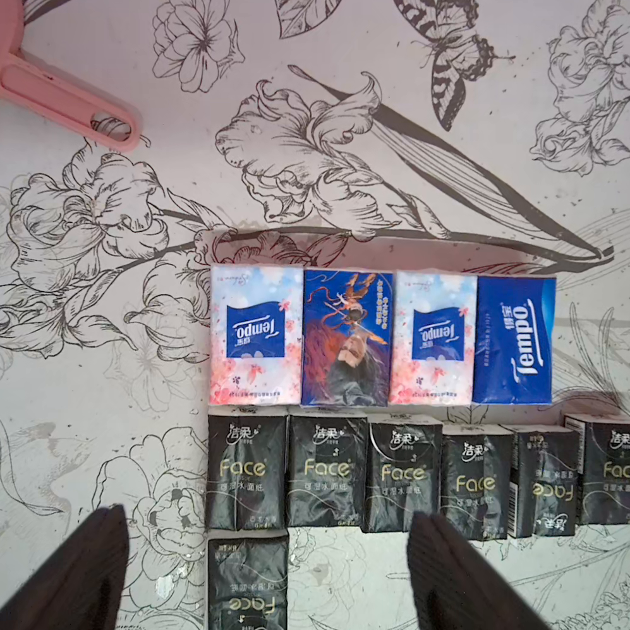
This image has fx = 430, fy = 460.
> Longest visible extent of the blue packet seen at (x=515, y=302) in inches? Use a full sentence.
Along its longest axis, the blue packet seen at (x=515, y=302) measures 2.8 inches.
> Can you tell whether the blue packet seen at (x=515, y=302) is broader than 0.7 inches?
Yes.
